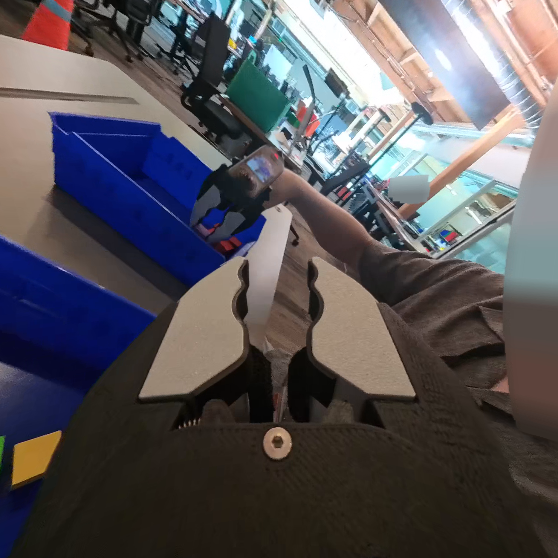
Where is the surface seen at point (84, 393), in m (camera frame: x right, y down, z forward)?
(-0.188, 0.111, 0.234)

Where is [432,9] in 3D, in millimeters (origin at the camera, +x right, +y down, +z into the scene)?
(1822, -3186, 2833)

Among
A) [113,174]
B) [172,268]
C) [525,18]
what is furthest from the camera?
[525,18]

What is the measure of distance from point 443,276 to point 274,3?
23.084 feet

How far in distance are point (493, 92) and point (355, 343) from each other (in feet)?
15.944

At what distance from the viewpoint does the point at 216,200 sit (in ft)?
1.230

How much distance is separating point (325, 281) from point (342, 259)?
44.6 cm

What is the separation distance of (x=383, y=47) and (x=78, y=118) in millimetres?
6580

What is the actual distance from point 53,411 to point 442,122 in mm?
6801

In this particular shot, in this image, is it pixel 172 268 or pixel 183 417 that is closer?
pixel 183 417

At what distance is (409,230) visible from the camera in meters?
3.017

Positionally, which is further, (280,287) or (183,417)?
(280,287)

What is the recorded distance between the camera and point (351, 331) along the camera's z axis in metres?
0.080

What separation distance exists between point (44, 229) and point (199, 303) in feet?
1.156

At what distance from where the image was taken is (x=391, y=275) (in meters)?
0.457

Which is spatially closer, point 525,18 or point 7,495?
point 7,495

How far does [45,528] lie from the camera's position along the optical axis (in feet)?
0.139

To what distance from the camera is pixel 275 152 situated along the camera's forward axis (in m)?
0.339

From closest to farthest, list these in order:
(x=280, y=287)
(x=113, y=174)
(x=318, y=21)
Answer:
(x=113, y=174) → (x=280, y=287) → (x=318, y=21)

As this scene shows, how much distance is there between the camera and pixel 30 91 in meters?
0.447

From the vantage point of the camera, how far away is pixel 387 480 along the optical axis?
44 millimetres

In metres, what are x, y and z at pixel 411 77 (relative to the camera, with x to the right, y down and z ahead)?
(2.608, -3.960, 4.719)

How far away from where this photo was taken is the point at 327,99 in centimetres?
421.0
